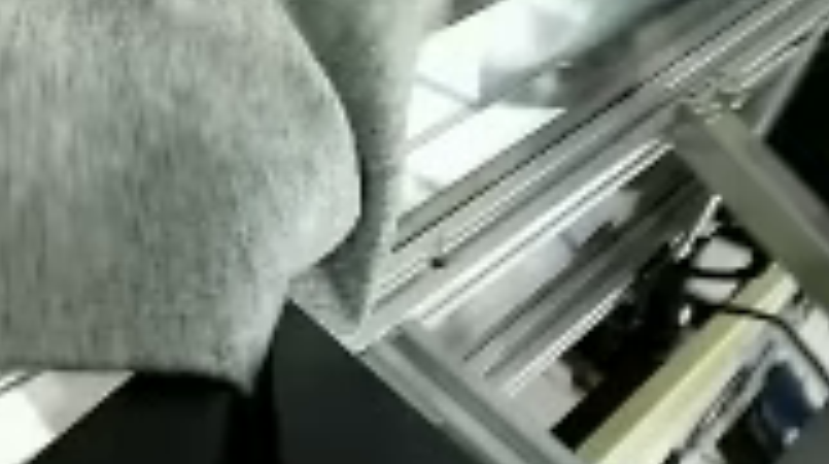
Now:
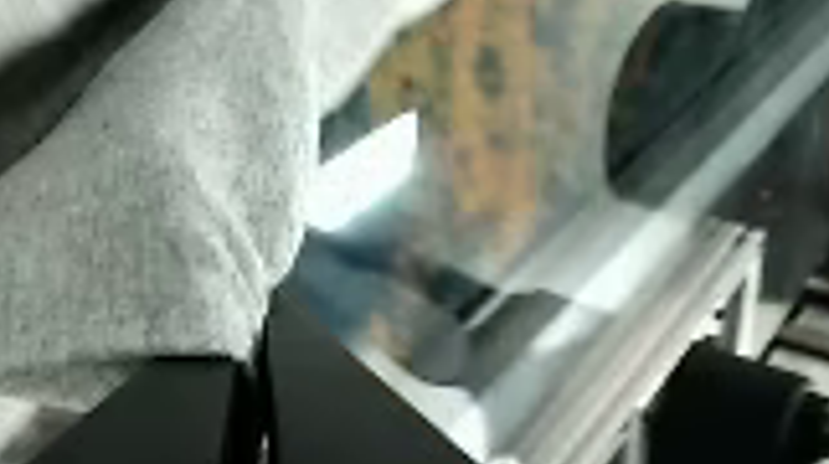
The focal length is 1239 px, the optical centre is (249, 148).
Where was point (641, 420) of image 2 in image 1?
[821, 36]
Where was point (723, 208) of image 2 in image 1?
out of view
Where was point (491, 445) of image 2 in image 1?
out of view
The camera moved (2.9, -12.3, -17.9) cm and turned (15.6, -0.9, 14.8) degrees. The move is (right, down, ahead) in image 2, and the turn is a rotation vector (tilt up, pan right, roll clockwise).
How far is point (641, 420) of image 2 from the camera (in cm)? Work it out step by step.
Same point in image 1: (821, 36)
Lens distortion: small
Without the rotation = (821, 36) rotated by (-15.6, 0.9, -14.8) degrees = (838, 226)
Disparity in x = 838 - 641 = 197 px
Pixels from centre = 838 - 249 = 589 px
Depth = (focal length × move right - pixels from centre × move ahead) / disparity = (1239 × 2.9 - 589 × (-17.9)) / 197 = (3593.1 - (-10543.1)) / 197 = 14136.2 / 197 = 71.8 cm
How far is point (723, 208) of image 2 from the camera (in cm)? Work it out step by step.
Same point in image 1: out of view, so can't triangulate
Depth by eye ≈ 83.1 cm
